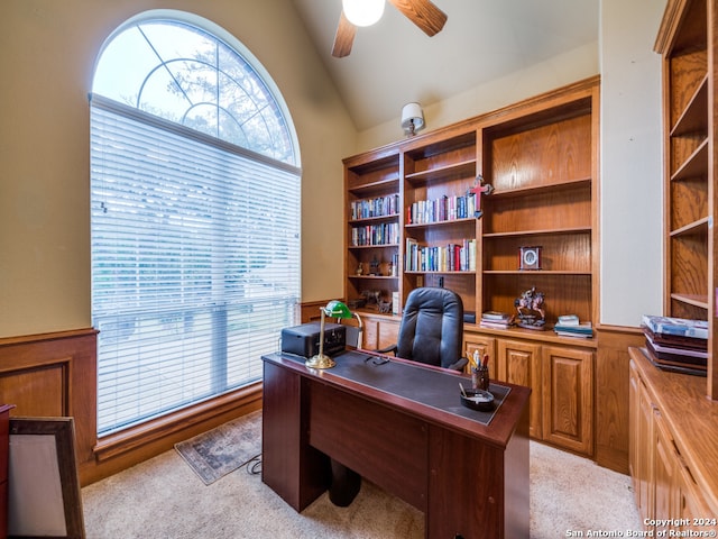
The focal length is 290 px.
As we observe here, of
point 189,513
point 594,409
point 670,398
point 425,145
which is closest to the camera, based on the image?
point 670,398

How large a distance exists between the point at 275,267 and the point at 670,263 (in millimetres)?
2844

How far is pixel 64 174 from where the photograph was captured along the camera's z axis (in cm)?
164

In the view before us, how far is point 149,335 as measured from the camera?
2.02 metres

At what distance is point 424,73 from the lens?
9.49 feet

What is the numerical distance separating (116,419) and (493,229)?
3226mm

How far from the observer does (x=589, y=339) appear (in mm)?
1989

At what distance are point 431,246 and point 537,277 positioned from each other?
102cm

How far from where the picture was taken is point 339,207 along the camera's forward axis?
349 cm

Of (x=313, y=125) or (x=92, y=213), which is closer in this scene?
(x=92, y=213)

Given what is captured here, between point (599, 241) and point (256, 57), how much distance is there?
3136 mm

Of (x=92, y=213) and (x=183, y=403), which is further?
(x=183, y=403)

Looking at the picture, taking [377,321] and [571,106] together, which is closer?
[571,106]

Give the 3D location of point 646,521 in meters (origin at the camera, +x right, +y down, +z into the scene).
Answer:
(1.25, 1.10, 1.26)

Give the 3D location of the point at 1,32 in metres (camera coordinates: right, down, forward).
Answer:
(-1.79, -1.19, 1.46)

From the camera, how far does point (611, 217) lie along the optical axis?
1858 mm

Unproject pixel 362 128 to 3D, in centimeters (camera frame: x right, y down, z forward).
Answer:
(5, -177, 365)

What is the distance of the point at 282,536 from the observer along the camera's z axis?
1.39 meters

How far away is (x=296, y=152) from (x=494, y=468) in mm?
3012

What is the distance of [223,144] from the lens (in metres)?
2.40

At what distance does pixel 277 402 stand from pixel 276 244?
162 centimetres

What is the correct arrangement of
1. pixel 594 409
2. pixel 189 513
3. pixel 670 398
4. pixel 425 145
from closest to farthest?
1. pixel 670 398
2. pixel 189 513
3. pixel 594 409
4. pixel 425 145

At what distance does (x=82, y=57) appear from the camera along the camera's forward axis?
1.70m
